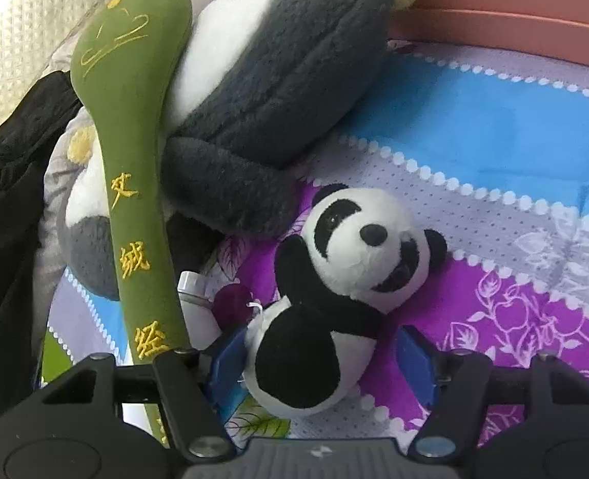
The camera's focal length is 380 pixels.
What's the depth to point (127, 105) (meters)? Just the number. 0.194
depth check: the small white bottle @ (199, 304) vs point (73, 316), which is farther point (73, 316)
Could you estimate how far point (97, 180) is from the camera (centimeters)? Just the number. 20.9
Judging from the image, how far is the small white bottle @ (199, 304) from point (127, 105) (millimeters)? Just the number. 121
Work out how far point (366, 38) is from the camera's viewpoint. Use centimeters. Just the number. 17.8
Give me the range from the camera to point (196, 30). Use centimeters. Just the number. 21.5
